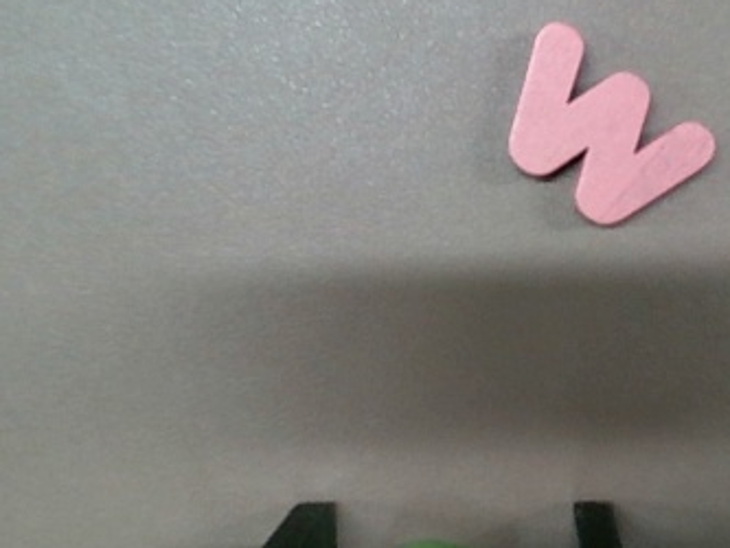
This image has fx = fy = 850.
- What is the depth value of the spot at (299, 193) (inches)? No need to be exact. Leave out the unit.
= 6
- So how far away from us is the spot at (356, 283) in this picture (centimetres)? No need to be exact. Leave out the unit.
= 15
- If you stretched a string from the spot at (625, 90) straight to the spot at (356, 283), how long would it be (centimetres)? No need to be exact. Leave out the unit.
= 6
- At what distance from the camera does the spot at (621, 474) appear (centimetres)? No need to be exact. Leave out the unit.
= 15
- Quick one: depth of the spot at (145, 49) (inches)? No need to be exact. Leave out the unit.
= 6
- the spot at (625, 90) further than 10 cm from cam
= Yes.
